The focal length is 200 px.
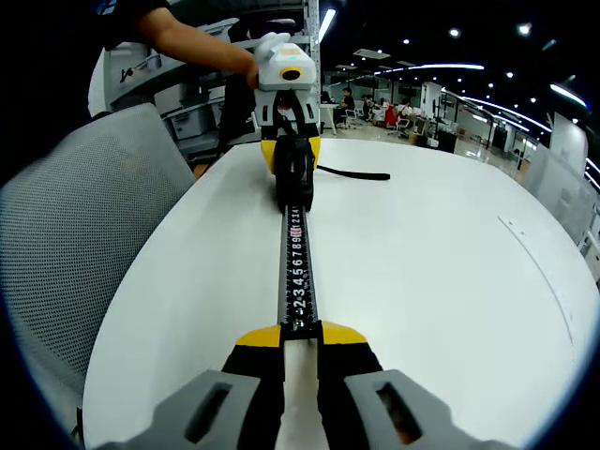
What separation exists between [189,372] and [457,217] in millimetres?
365

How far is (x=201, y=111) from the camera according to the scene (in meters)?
1.072

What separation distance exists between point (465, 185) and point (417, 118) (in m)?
4.965

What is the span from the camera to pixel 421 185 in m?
0.316

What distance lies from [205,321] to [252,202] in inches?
6.85

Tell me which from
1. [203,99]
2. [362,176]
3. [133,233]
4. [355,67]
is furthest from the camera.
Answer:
[355,67]

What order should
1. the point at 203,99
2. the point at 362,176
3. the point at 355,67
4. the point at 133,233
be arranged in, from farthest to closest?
the point at 355,67
the point at 203,99
the point at 362,176
the point at 133,233

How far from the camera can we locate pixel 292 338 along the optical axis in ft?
0.375

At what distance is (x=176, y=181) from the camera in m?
0.306

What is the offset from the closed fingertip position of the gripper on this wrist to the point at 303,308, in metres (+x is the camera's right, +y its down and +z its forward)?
(-0.004, -0.009, 0.004)

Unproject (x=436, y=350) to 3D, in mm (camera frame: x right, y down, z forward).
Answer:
(99, 89, 104)

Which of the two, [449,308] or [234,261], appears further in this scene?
[234,261]

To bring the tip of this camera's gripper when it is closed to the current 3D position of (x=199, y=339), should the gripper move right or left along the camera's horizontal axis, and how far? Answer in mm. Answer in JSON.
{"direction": "left", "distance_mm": 83}

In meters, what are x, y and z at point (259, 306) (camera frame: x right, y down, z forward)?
(-0.035, 0.058, 0.145)

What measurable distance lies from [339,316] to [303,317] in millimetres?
31

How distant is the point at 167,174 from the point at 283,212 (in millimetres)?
236

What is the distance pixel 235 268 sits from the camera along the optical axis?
0.175m

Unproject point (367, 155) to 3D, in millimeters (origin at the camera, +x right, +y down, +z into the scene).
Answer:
(155, -185, 439)

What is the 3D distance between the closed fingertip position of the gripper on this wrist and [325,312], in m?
0.019

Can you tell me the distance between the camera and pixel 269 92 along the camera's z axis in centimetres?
23.1

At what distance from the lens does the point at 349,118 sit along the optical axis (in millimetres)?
4713

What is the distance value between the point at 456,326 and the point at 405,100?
6.667 metres

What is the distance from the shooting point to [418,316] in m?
0.130

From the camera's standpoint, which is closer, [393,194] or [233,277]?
[233,277]

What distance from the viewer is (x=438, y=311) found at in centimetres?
13.0

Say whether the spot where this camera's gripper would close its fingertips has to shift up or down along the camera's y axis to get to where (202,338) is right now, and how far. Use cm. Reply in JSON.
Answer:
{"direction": "down", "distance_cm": 1.9}

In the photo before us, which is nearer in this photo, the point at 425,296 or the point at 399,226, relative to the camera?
the point at 425,296
